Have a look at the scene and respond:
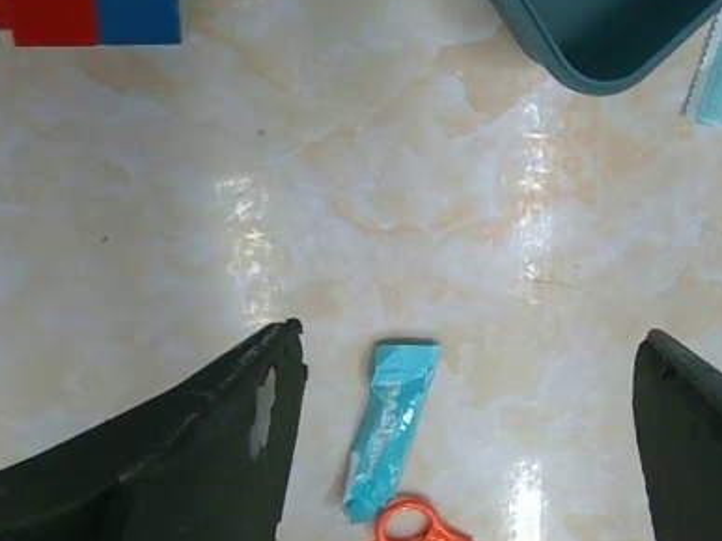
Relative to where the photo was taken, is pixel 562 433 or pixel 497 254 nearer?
pixel 497 254

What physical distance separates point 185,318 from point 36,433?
5.9cm

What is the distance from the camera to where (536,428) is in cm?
31.5

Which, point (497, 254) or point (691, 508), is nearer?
point (691, 508)

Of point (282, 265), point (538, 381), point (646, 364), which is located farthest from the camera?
point (538, 381)

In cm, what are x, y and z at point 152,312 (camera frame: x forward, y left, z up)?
(26.3, 6.4, -1.3)

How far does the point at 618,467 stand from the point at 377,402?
0.388ft

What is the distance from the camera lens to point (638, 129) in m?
0.277

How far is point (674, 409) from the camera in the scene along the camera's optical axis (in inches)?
4.51

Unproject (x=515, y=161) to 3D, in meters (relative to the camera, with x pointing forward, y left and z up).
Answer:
(0.271, -0.053, 0.037)

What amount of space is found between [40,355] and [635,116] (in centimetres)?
21.1

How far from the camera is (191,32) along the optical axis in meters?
0.235

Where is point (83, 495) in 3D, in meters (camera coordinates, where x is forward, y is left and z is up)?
(0.077, 0.025, -0.020)

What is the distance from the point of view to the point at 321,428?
292 millimetres

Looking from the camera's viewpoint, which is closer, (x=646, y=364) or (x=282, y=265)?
(x=646, y=364)

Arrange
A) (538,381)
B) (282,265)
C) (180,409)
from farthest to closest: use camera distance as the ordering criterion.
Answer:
(538,381)
(282,265)
(180,409)

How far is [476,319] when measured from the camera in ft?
0.954

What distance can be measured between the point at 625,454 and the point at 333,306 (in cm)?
14.7

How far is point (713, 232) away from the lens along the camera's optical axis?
0.986 ft

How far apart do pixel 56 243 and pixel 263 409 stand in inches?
5.76

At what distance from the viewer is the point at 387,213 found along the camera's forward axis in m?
0.268

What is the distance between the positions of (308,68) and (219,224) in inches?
2.20

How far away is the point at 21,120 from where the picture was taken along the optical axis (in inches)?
9.23
